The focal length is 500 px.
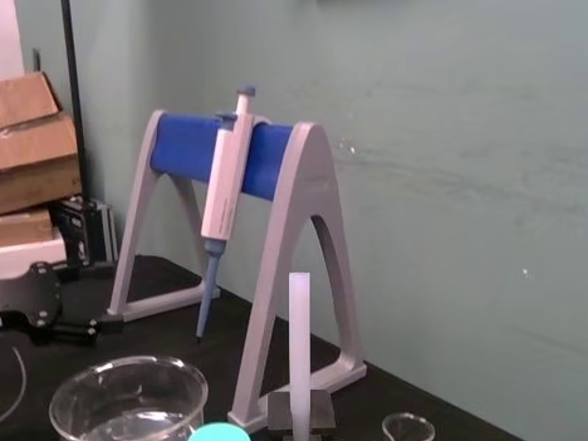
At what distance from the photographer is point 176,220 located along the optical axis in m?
1.46

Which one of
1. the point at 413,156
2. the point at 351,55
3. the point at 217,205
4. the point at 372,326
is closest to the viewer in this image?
the point at 217,205

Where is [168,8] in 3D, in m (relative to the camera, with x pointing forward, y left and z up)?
(1.248, 0.318, 0.540)

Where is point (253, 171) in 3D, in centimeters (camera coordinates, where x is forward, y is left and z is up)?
(47.2, 3.9, 4.7)

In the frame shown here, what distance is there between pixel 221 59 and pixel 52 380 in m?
0.81

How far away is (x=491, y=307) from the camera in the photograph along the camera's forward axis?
730 mm

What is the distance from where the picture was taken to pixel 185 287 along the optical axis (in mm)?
774

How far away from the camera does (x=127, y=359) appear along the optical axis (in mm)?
341

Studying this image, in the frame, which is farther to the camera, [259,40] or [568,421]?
[259,40]

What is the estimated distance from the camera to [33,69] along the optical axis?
7.363 ft

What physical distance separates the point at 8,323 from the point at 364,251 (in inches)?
23.97

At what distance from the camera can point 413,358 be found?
851 millimetres

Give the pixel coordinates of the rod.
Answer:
(300,337)

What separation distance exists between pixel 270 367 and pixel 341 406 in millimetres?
101

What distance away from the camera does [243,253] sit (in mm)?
1163

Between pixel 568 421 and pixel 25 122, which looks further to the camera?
pixel 25 122

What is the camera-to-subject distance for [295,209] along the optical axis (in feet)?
1.39

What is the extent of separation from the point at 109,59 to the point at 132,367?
1.44m
